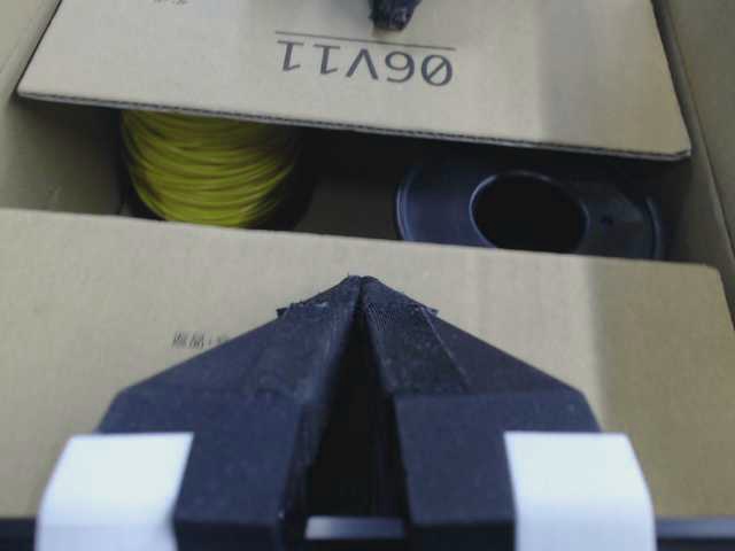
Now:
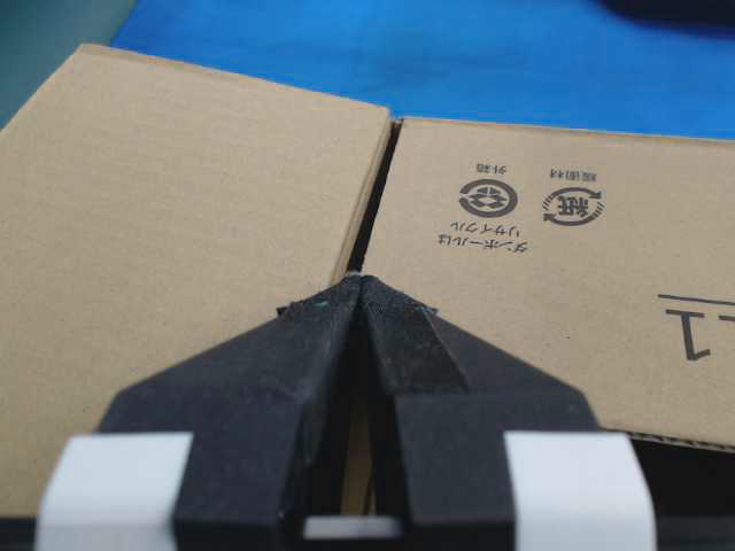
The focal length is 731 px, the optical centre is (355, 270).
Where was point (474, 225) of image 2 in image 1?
out of view
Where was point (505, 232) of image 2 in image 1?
out of view
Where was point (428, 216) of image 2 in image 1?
out of view
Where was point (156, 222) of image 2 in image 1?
out of view
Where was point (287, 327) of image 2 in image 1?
on the gripper
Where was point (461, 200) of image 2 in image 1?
out of view
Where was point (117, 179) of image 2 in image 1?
out of view
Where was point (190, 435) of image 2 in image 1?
on the gripper
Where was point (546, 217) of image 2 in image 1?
out of view
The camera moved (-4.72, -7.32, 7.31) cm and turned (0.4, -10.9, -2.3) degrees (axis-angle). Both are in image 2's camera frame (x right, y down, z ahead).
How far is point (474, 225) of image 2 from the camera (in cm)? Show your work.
Same point in image 1: out of view, so can't triangulate
Depth ~ 16.7 cm
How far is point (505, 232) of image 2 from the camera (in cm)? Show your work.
Same point in image 1: out of view, so can't triangulate
Depth ~ 16.6 cm
